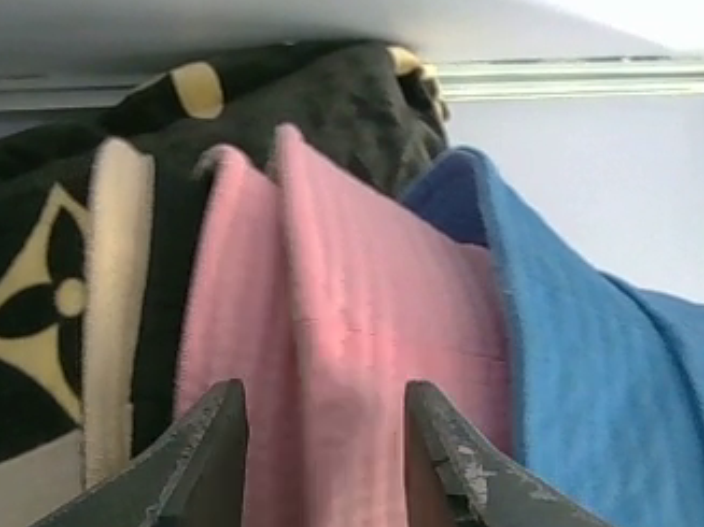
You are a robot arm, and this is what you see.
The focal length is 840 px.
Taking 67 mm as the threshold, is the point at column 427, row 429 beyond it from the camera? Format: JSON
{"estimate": true}
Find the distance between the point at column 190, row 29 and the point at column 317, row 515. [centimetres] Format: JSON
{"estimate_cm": 56.0}
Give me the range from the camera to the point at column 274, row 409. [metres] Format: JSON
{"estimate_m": 0.146}
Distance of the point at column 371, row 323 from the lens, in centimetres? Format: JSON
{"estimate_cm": 15.8}
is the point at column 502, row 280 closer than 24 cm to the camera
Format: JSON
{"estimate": true}
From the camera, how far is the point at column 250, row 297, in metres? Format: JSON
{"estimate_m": 0.155}
